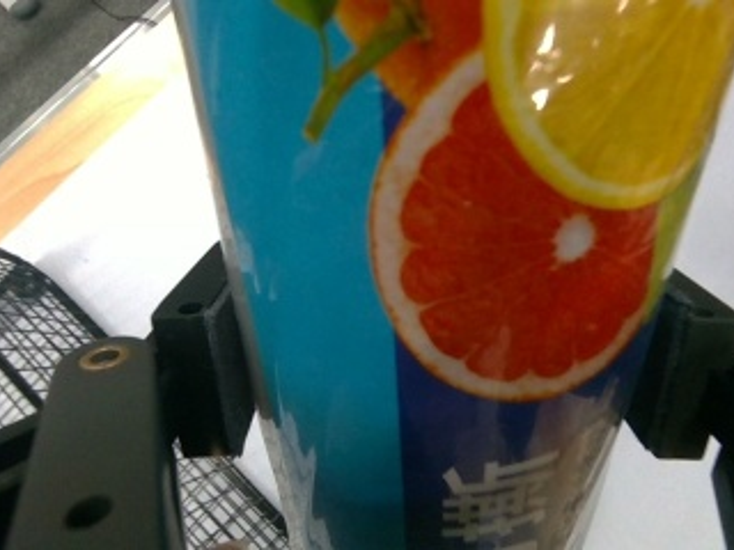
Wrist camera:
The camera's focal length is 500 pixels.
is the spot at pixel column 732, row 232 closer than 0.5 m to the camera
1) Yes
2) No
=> 1
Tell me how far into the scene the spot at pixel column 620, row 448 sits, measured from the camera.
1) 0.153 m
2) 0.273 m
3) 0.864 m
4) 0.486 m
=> 2
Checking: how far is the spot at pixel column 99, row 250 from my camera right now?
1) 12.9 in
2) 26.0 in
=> 1
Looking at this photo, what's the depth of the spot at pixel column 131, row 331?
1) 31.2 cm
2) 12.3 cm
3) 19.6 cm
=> 1
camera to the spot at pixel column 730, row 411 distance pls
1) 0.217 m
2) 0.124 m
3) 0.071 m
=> 3
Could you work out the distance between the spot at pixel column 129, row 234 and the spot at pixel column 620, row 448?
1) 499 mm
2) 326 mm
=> 2
